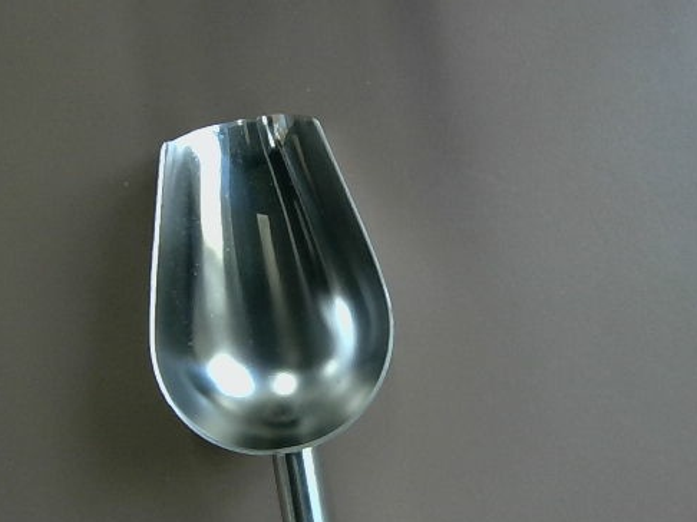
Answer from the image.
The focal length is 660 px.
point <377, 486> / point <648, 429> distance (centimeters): 12.4
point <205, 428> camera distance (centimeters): 25.8
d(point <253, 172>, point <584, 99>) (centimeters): 15.3
